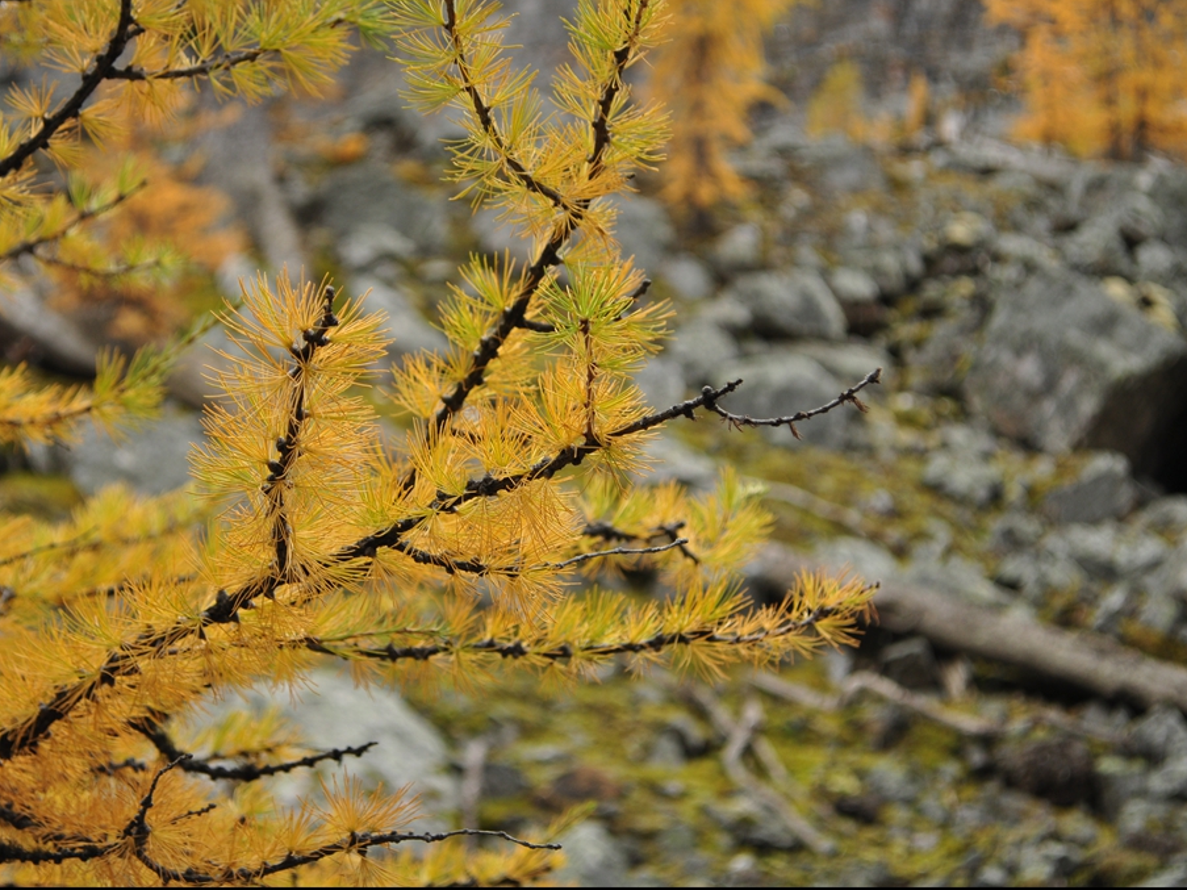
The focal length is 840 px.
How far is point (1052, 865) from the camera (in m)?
3.658
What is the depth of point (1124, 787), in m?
4.094
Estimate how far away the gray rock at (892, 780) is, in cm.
431.2
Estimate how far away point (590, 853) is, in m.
3.562
